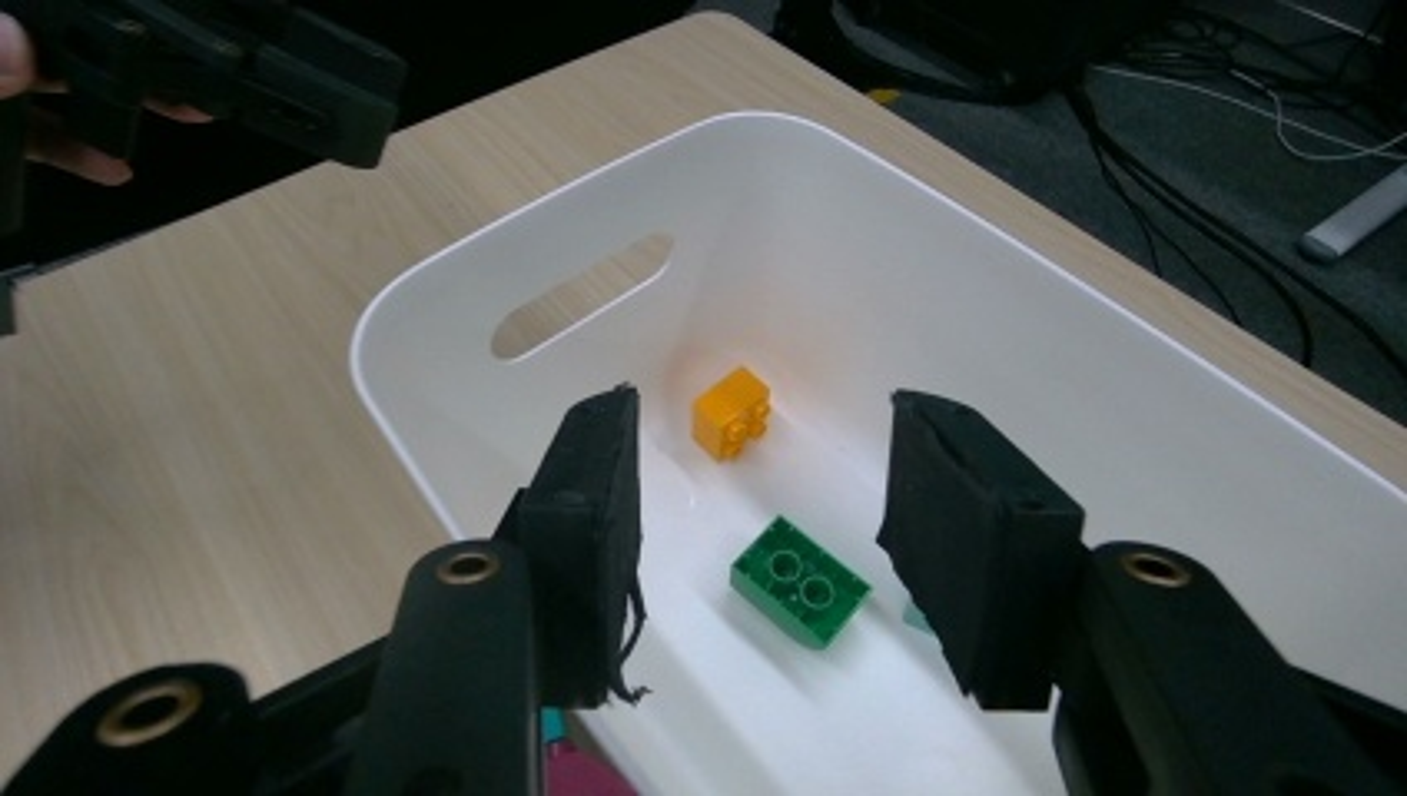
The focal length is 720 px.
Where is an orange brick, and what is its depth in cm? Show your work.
Pixel: (735, 409)
Edges: (696, 444), (765, 386)
Span in pixels = √((765 − 696)² + (444 − 386)²) = 90 px
Real span ≈ 4.2 cm
Distance from the camera = focal length × real span ÷ span in pixels = 720 × 4.2 ÷ 90 = 33.6 cm
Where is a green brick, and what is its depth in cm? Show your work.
Pixel: (801, 582)
Edges: (751, 547), (844, 622)
Span in pixels = √((844 − 751)² + (622 − 547)²) = 119 px
Real span ≈ 4.6 cm
Distance from the camera = focal length × real span ÷ span in pixels = 720 × 4.6 ÷ 119 = 27.8 cm
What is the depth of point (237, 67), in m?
0.20
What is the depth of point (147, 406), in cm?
35.5
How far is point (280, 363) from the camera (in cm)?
37.3
